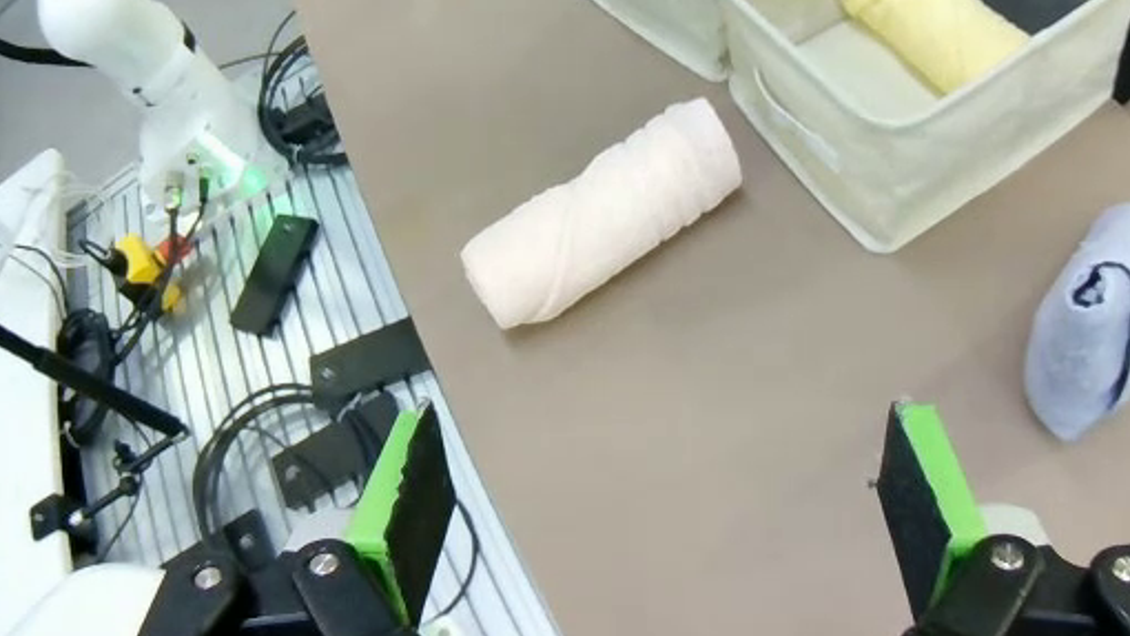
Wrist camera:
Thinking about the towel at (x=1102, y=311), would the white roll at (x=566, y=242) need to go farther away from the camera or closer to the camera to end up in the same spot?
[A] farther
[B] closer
B
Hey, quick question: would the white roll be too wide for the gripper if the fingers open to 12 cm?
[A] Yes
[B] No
B
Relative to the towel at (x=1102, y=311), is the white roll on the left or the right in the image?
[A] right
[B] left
B
